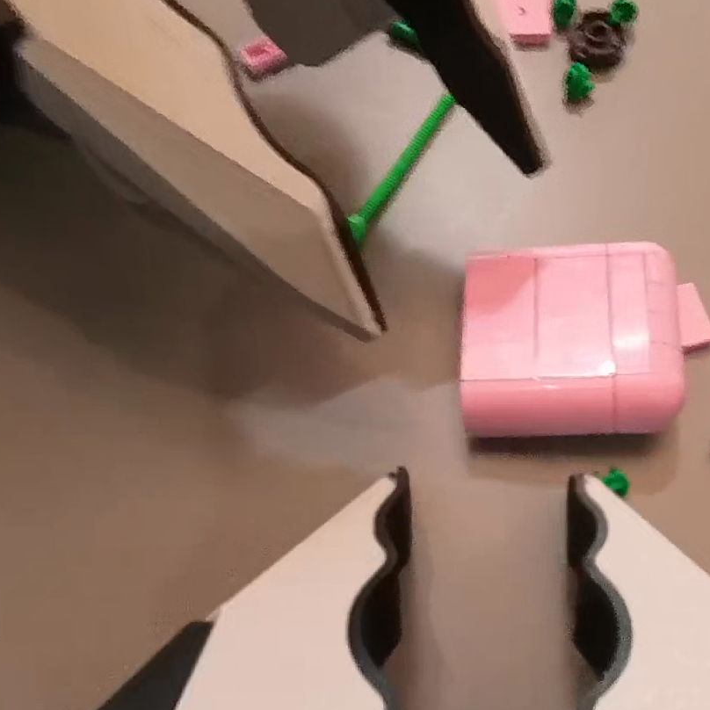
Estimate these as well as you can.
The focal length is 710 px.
Estimate depth: point <95, 544>.
A) 57.9 centimeters B) 8.5 centimeters C) 16.1 centimeters D) 30.6 centimeters
Answer: C)
Point <130, 286> farther than point <22, 696> by?
A) 2.5 centimeters B) 1.3 centimeters C) 4.8 centimeters
Answer: C)
Compute the depth of point <163, 397> in camera coordinates.
A) 144.1 centimeters B) 35.7 centimeters C) 17.8 centimeters D) 71.7 centimeters
Answer: C)
What's the depth of point <412, 509> in this frame?
A) 8.6 centimeters B) 15.4 centimeters
Answer: B)
Give me the depth of point <190, 110>.
A) 26.1 centimeters B) 6.1 centimeters C) 2.9 centimeters D) 12.6 centimeters
Answer: D)
How far back from the lens is point <338, 570>?
A) 4.2 centimeters B) 2.7 centimeters C) 6.5 centimeters D) 10.1 centimeters
Answer: D)
